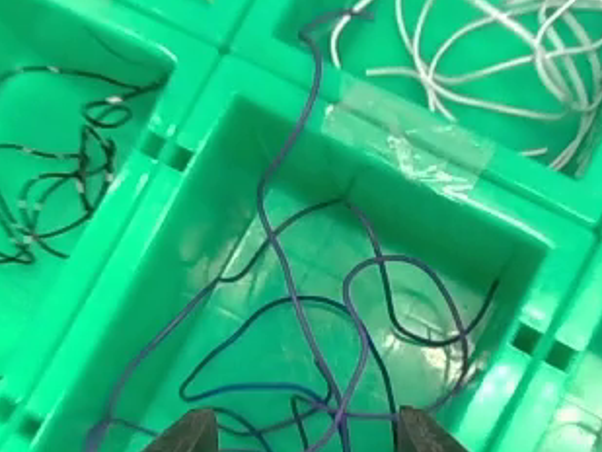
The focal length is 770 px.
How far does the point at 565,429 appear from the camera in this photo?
0.266m

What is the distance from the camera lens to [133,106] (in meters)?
0.285

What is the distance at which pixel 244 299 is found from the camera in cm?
29.1

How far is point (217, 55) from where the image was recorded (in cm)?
23.6

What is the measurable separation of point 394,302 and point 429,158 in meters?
0.080

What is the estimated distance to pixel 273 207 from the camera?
299mm

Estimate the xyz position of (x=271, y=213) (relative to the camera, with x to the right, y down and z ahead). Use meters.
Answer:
(-0.011, -0.004, 0.299)

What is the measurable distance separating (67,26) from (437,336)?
0.165 meters

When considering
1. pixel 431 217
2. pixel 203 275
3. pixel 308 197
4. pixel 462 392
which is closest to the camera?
pixel 462 392

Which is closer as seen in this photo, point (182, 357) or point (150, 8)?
point (150, 8)

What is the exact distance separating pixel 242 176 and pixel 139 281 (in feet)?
0.189

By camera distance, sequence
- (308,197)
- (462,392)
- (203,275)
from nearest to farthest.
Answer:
(462,392)
(203,275)
(308,197)

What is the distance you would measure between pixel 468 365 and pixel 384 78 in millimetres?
116

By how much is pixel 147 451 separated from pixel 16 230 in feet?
0.699

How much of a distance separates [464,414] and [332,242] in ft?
0.346

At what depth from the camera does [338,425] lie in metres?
0.266

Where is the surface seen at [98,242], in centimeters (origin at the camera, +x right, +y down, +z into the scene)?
(-5.9, 0.5, 22.5)

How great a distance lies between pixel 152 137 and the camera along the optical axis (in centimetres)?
23.2

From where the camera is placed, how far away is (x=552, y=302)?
0.206m

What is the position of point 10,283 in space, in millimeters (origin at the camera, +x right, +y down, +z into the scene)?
(-114, 23, 302)

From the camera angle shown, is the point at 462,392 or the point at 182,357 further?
the point at 182,357

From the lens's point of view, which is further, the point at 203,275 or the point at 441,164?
the point at 203,275

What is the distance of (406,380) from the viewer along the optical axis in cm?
27.7
